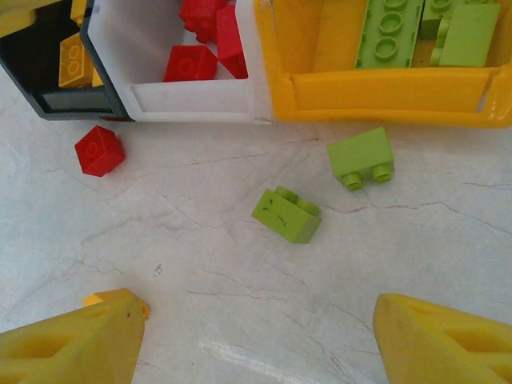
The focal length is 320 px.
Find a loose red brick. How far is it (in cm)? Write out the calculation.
Pixel: (99, 150)
Edge pixels: (81, 168), (117, 136)
Apparent span = √((117 - 81)² + (168 - 136)²) = 48 px
Physical span ≈ 4.1 cm
Distance = focal length · physical span / apparent span = 320 · 4.1 / 48 = 27.3 cm
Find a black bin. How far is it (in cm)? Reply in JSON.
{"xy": [36, 72], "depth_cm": 27.9}
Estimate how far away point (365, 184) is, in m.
0.19
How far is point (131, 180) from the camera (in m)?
0.28
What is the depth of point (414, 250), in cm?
17.8
